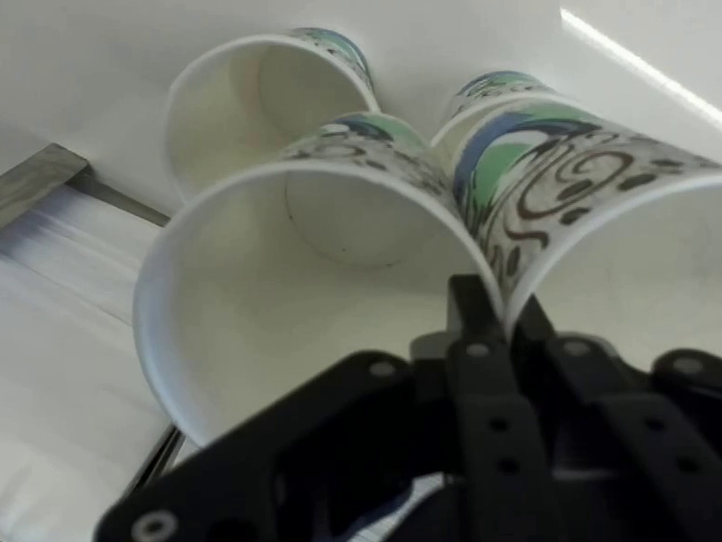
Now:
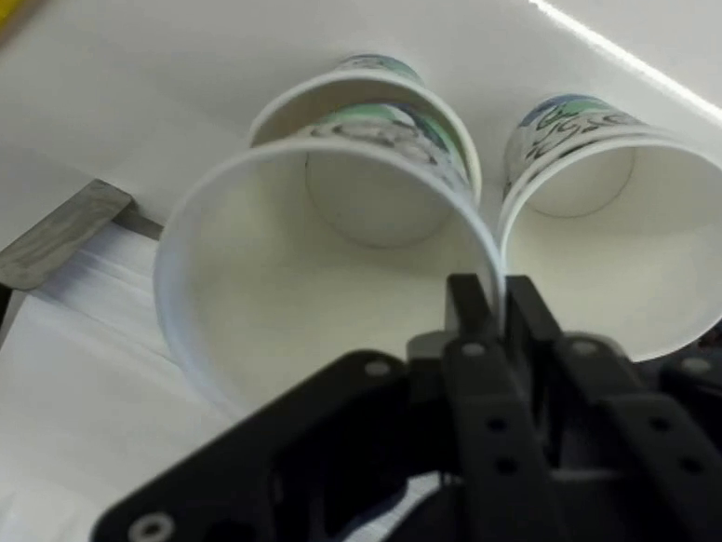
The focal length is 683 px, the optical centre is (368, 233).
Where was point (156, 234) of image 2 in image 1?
[111, 199]
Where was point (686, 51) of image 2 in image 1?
[616, 34]
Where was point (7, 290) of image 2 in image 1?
out of view
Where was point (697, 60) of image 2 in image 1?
[627, 42]
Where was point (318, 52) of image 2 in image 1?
[267, 25]
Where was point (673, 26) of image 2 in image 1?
[604, 9]
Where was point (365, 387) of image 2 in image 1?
on the gripper
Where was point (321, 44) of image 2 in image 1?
[269, 17]
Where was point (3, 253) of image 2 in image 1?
out of view
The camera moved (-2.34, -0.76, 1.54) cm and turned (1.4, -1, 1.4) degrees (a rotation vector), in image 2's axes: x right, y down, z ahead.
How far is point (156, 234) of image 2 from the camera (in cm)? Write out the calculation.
Same point in image 1: (111, 199)
Lens distortion: small
Corrected for the turn = (111, 199) rotated by (-1.4, 1, -1.4) degrees = (124, 222)
Shift in x = 124 − 156 = -32 px
Pixels from centre = 124 − 368 = -244 px
Depth = (focal length × move right − pixels from centre × move ahead) / shift = (683 × (-2.34) − (-244) × 1.54) / (-32) = (-1598.22 − (-375.76)) / (-32) = -1222.46 / (-32) = 38.2 cm
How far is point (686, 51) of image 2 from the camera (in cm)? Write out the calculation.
Same point in image 1: (616, 34)
Lens distortion: small
Corrected for the turn = (616, 34) rotated by (-1.4, 1, -1.4) degrees = (623, 45)
Shift in x = 623 − 686 = -63 px
Pixels from centre = 623 − 368 = 255 px
Depth = (focal length × move right − pixels from centre × move ahead) / shift = (683 × (-2.34) − 255 × 1.54) / (-63) = (-1598.22 − 392.7) / (-63) = -1990.92 / (-63) = 31.6 cm
